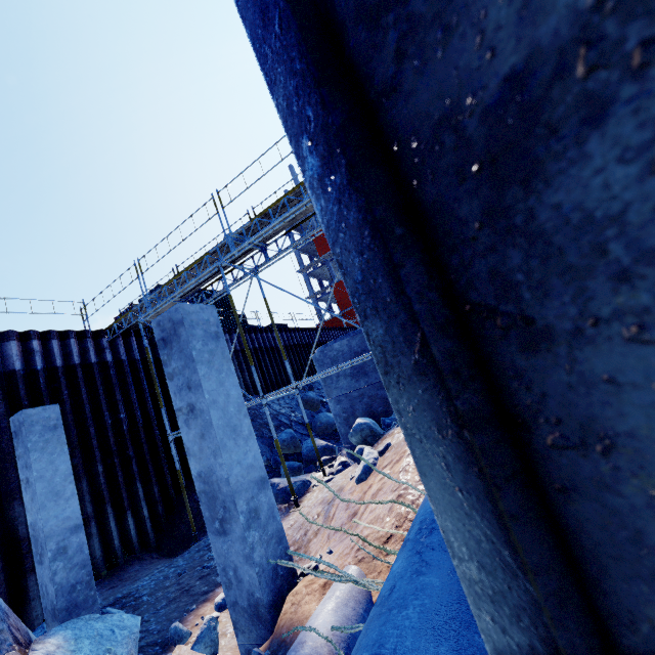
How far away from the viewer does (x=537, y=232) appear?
0.25m

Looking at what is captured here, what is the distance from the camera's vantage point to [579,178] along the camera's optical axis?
216mm

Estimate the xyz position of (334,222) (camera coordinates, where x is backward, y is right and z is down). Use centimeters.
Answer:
(-58, 1, -19)

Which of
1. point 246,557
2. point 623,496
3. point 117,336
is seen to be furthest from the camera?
point 117,336

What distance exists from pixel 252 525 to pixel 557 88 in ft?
14.7

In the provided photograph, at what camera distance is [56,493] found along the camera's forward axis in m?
6.34

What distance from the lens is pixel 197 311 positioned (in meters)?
4.40

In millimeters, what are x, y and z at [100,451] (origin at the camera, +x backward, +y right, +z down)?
(-10492, -7263, 3984)

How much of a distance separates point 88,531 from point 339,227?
12757 millimetres

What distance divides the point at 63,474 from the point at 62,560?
1.50 metres

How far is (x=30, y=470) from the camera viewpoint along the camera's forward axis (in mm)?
6230

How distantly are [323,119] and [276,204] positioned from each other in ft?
27.4

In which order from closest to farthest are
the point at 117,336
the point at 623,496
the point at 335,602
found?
1. the point at 623,496
2. the point at 335,602
3. the point at 117,336

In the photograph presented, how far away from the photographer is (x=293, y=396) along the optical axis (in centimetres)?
1842

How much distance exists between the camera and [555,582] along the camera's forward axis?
1.01 feet

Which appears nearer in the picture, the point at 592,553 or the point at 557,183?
the point at 557,183

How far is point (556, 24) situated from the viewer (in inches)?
8.1

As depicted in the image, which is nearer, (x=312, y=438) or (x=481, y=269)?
(x=481, y=269)

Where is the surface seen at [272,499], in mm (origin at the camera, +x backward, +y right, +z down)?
(-4207, -703, 2215)

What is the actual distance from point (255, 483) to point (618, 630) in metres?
4.32

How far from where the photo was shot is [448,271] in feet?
1.13

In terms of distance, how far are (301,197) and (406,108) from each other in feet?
29.0

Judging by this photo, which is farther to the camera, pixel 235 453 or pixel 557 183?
pixel 235 453
